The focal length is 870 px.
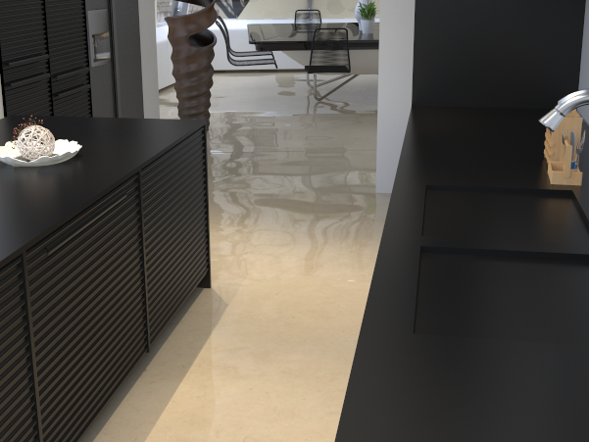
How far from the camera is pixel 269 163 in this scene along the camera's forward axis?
23.0 feet

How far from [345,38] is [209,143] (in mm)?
1998

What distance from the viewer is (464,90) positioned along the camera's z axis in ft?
14.5

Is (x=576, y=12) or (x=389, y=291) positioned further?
(x=576, y=12)

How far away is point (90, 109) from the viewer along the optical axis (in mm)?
6256

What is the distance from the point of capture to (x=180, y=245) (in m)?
3.86

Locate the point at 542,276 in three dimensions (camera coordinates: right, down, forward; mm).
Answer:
(611, 137, 2165)

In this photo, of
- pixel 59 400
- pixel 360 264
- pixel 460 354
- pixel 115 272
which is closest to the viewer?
pixel 460 354

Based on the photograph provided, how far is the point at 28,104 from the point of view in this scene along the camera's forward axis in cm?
536

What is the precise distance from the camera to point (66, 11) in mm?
5790

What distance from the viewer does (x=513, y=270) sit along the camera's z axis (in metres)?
2.21

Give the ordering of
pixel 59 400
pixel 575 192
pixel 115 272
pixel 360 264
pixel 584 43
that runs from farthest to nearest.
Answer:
pixel 360 264, pixel 584 43, pixel 115 272, pixel 575 192, pixel 59 400

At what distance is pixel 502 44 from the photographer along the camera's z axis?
434 cm

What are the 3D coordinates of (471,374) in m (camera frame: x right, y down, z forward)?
(0.33, 0.28, 1.63)

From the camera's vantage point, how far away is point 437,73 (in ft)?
14.5

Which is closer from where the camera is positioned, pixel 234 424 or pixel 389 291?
pixel 389 291

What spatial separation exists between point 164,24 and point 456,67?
312 inches

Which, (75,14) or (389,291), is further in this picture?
(75,14)

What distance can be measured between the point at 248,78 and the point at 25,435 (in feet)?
31.9

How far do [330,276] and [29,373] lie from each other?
2295 millimetres

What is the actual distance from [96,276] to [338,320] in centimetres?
142

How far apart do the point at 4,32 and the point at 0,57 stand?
153mm

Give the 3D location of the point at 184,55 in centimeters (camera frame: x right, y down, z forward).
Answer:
(-101, -152, 793)
